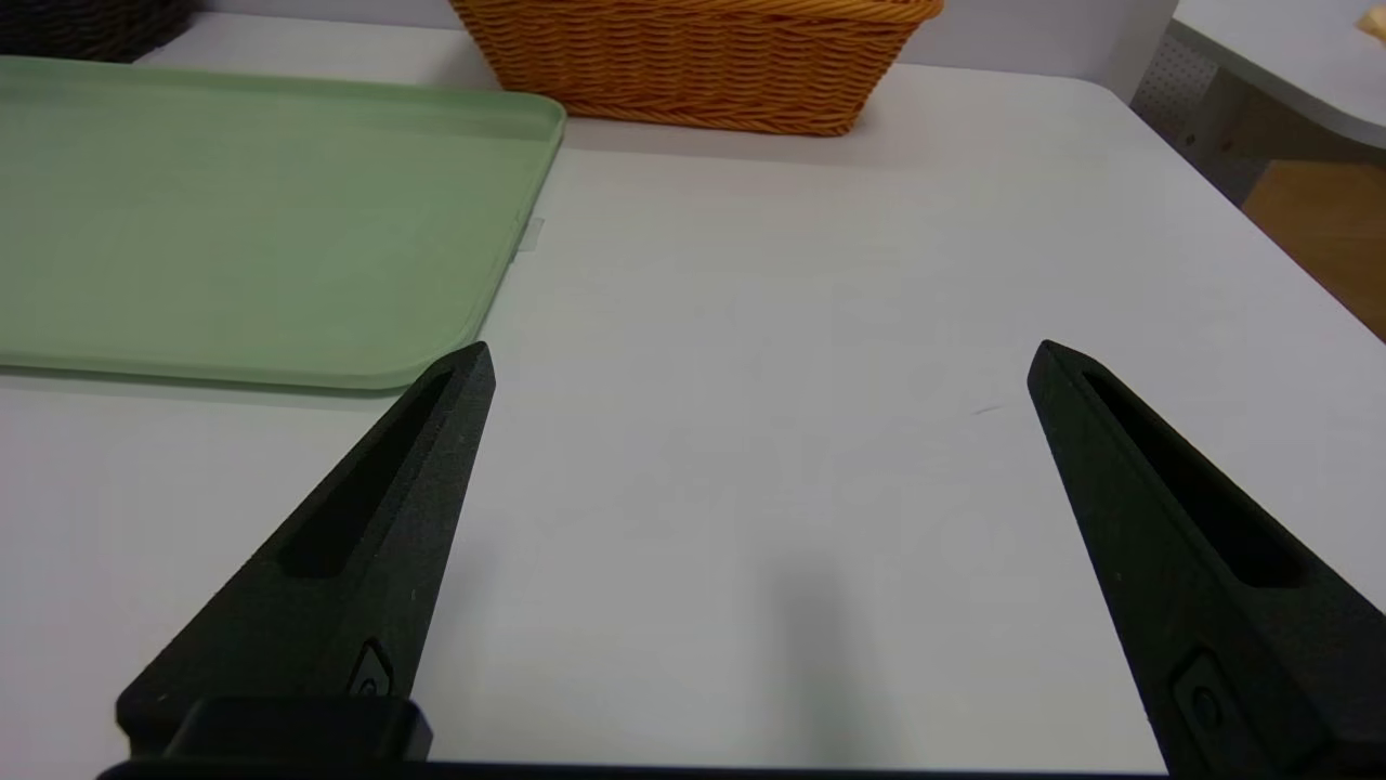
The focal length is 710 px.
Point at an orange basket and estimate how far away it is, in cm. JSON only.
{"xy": [767, 66], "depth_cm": 40.9}
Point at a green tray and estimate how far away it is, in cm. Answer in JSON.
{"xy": [262, 225], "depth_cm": 33.3}
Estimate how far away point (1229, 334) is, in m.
0.32
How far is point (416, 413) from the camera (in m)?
0.10
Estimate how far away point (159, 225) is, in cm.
32.7
